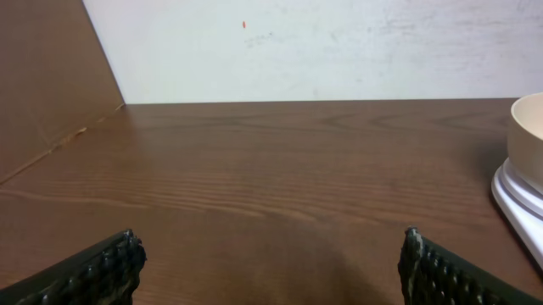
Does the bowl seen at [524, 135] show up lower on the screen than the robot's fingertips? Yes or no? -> no
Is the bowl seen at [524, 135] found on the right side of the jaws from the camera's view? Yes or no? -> yes
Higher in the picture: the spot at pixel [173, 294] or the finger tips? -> the finger tips
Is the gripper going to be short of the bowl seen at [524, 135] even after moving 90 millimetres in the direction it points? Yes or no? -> yes
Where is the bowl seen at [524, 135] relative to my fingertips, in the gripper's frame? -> right: 230 millimetres, down: 24 millimetres, forward: 161 millimetres
